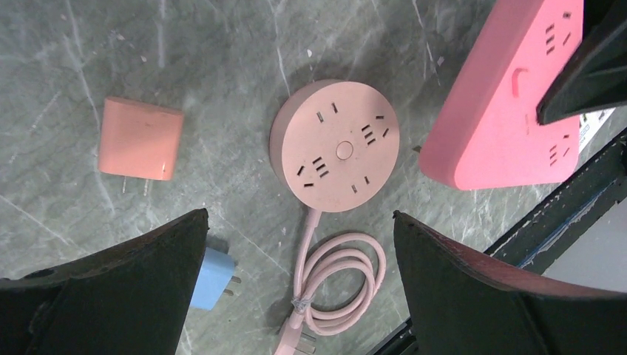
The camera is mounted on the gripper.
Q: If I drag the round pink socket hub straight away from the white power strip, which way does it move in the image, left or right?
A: left
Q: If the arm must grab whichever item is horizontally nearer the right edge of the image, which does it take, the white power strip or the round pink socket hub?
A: the white power strip
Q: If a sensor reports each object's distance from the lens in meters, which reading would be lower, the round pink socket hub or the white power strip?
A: the round pink socket hub
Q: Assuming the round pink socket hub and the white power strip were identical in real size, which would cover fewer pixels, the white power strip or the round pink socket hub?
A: the white power strip
